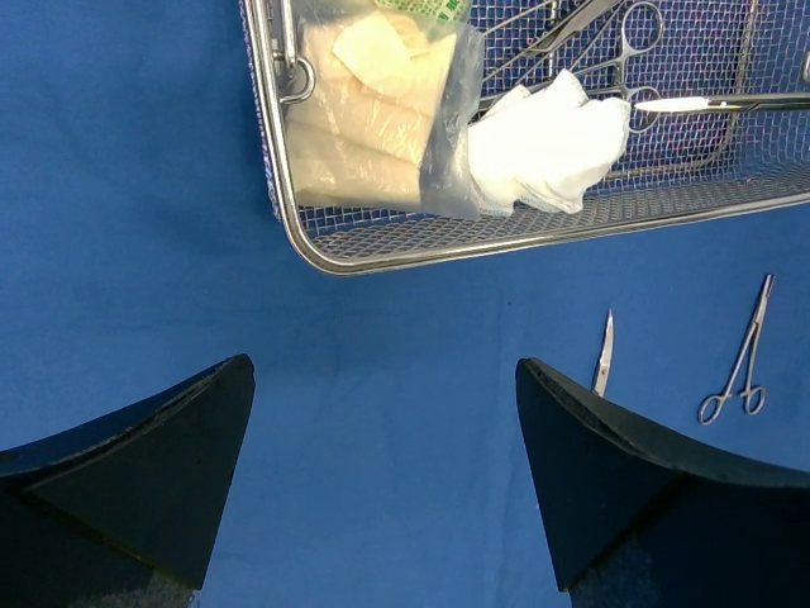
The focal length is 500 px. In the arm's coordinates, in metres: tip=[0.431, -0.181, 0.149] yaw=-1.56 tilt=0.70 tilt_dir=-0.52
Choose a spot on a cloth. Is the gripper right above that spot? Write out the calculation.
Cloth: pixel (547, 145)
Going straight down, the gripper lands at: (300, 276)
Offset right in the image ≈ 0.135 m
Offset up in the image ≈ 0.068 m
Image right, in the arm's axes = (cos(yaw), sin(yaw)) = (cos(-1.56), sin(-1.56)) = (0.011, -1.000)
Image up, in the arm's axes = (-sin(yaw), cos(yaw)) = (1.000, 0.011)
Move = offset right × image right + offset up × image up = 0.135 × (0.011, -1.000) + 0.068 × (1.000, 0.011) = (0.069, -0.134) m
Goal = tip + move = (0.431, -0.181) + (0.069, -0.134) = (0.500, -0.315) m
Length of the move = √(0.069² + (-0.134)²) = 0.151 m
Lined up (within 0.02 m)? 0.151 ≥ 0.02, so no
